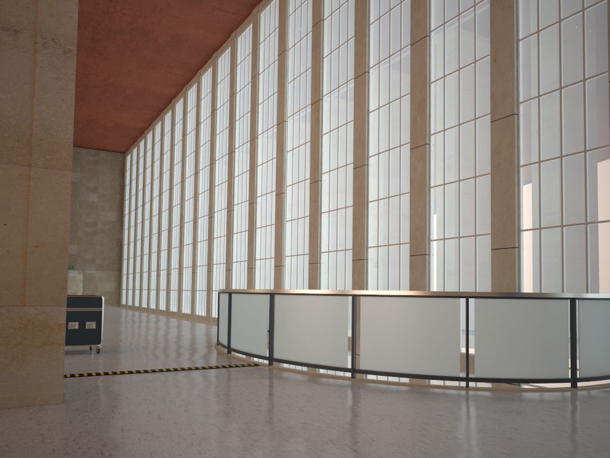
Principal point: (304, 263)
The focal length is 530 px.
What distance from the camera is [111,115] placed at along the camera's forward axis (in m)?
47.5

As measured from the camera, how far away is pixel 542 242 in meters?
13.1

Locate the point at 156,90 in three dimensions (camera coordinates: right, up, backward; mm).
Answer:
(-11625, 13590, -41396)

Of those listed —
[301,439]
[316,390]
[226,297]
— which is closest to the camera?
[301,439]

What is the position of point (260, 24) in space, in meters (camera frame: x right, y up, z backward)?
(-2.42, 13.03, -28.71)

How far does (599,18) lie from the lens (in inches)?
473

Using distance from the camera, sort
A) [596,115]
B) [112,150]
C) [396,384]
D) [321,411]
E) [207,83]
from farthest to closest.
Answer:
[112,150]
[207,83]
[596,115]
[396,384]
[321,411]

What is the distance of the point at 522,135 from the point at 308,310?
749cm

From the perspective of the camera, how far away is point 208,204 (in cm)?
3462

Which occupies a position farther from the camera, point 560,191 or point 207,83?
point 207,83

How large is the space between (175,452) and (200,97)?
3498 cm

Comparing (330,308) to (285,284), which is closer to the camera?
(330,308)

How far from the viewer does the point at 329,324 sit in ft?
35.7

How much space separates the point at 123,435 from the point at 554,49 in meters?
13.0

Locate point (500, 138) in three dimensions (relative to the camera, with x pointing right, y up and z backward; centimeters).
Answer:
(524, 335, -1416)

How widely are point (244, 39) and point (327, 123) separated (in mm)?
11949

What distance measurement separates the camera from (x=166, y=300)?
42.7 metres

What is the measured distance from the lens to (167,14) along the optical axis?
2991 centimetres

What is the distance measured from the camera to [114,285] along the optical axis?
59775 mm

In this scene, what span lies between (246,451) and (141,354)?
913cm

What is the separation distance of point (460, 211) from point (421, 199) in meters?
1.62

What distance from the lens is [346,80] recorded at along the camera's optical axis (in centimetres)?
2110

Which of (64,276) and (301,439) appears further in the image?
(64,276)
